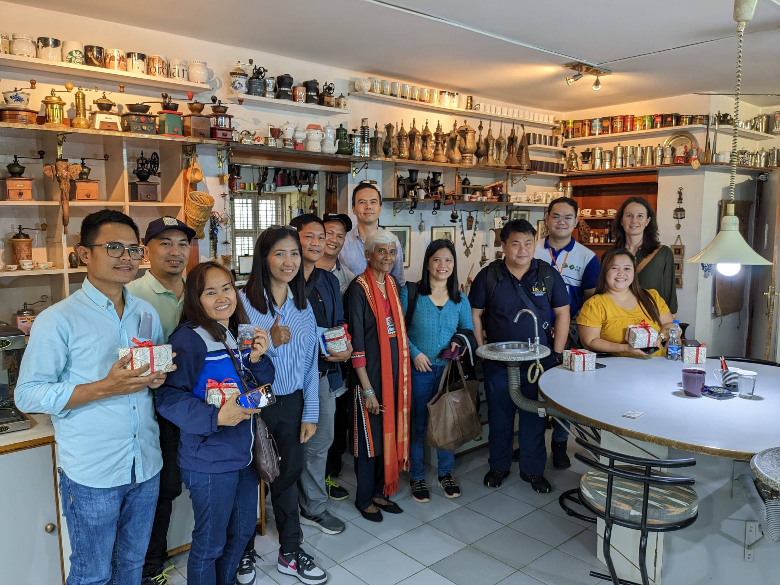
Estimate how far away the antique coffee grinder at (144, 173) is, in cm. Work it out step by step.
Edges: (153, 152), (147, 201)
Actual size ≈ 33.9 cm
Apparent size = √((153 - 147)² + (201 - 152)²) = 49 px
Focal length ≈ 570 px
Distance from the camera = focal length · actual size / apparent size = 570 · 33.9 / 49 = 394.3 cm
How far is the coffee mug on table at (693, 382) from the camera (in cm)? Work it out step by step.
Edges: (694, 367), (694, 396)
Actual size ≈ 13.2 cm
Apparent size = 396 - 367 = 29 px
Distance from the camera = focal length · actual size / apparent size = 570 · 13.2 / 29 = 259.4 cm
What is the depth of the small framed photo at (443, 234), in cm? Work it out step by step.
Edges: (431, 234), (455, 234)
Actual size ≈ 26.2 cm
Apparent size = 455 - 431 = 24 px
Distance from the camera = focal length · actual size / apparent size = 570 · 26.2 / 24 = 622.2 cm
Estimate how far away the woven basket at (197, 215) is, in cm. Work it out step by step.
Edges: (208, 194), (195, 237)
Actual size ≈ 31.3 cm
Apparent size = √((208 - 195)² + (237 - 194)²) = 45 px
Distance from the camera = focal length · actual size / apparent size = 570 · 31.3 / 45 = 396.5 cm
